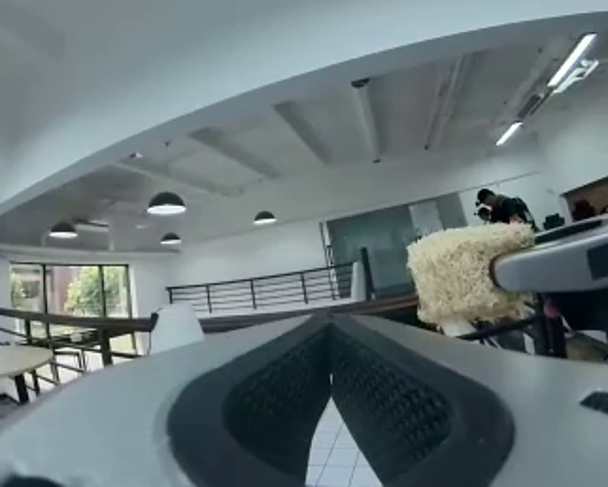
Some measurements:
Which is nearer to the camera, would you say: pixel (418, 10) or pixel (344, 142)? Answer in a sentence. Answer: I'd say pixel (418, 10).
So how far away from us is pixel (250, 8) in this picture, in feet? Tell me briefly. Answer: 4.7 ft from the camera.
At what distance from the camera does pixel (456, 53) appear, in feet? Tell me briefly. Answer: Approximately 4.0 ft.
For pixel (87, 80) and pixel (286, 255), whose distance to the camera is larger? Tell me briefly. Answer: Pixel (286, 255), by depth.
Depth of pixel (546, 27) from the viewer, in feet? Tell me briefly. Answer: Depth: 3.1 ft.
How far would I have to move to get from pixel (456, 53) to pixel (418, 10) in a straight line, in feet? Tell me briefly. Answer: Best guess: 1.1 ft.
